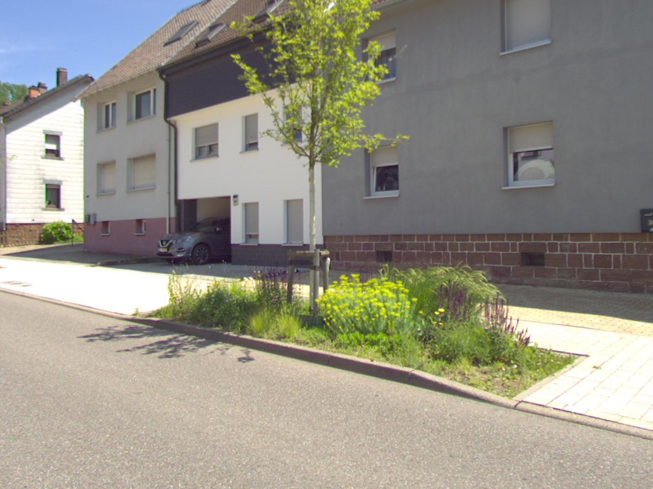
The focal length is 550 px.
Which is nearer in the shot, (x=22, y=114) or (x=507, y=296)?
(x=507, y=296)

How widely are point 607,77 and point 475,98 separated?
2661mm

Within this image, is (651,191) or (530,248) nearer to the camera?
(651,191)

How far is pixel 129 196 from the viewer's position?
2213 centimetres

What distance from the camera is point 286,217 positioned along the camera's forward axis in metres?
16.3

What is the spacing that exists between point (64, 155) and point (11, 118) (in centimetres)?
362

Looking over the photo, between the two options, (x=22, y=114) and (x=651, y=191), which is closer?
(x=651, y=191)

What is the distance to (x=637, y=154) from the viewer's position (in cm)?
997

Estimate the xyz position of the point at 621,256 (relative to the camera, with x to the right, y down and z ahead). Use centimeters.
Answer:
(550, 21, 1030)

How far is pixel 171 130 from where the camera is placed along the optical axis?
65.7ft

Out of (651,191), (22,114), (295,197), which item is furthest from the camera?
(22,114)

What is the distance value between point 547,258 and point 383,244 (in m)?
3.98

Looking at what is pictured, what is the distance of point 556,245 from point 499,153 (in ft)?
7.21

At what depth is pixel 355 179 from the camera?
14.3 m

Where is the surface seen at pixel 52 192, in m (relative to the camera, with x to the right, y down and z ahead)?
(-16.90, -3.17, 33.65)

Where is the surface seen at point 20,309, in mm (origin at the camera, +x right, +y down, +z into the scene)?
(-5401, 1107, 9729)

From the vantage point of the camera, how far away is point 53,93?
33.0m

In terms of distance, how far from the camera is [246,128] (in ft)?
57.4

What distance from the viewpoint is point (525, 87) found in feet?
37.0

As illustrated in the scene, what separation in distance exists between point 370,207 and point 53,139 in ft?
88.4

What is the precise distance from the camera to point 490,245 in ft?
39.4

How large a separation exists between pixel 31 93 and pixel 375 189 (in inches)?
1367

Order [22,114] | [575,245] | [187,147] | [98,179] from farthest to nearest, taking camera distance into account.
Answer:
[22,114] → [98,179] → [187,147] → [575,245]
